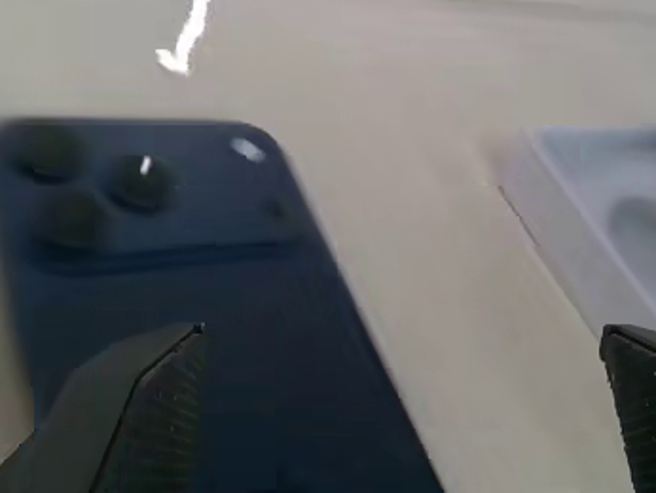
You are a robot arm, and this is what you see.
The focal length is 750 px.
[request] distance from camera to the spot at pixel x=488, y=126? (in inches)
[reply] 11.2
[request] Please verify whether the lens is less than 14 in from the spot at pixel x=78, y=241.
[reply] Yes
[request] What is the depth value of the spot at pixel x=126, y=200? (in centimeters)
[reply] 17.3
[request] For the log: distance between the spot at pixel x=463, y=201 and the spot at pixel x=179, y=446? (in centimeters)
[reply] 17.5
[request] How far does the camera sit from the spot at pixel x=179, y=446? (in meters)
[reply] 0.091
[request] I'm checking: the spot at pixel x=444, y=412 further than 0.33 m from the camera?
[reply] No
